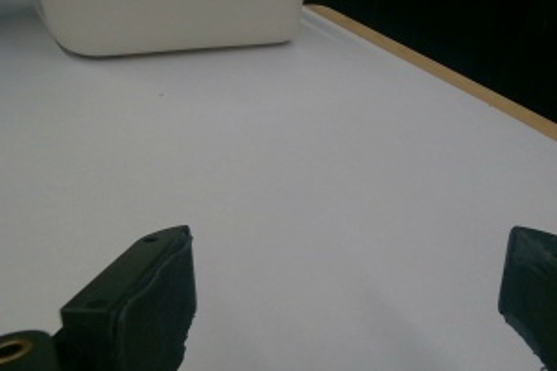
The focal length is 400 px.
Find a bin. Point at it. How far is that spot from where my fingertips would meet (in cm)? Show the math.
Where the fingertips would meet: at (344, 244), depth ≈ 11.2 cm
Bin: at (172, 24), depth ≈ 35.7 cm
Forward = object depth − fingertip depth = 35.7 − 11.2 = 24.5 cm
Right of the fingertips ≈ -13.4 cm
Down from the fingertips ≈ -18.2 cm
Total distance = √(forward² + right² + down²) = √(24.5² + (-13.4)² + (-18.2)²) = 33.3 cm
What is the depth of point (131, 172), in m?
0.241
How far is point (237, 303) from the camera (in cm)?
18.5
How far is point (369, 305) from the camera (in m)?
0.197
